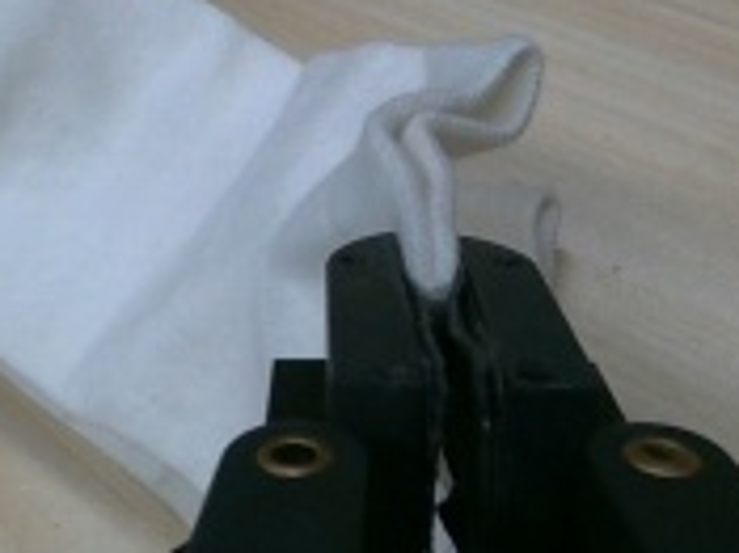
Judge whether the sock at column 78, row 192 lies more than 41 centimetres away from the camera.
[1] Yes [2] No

[2]

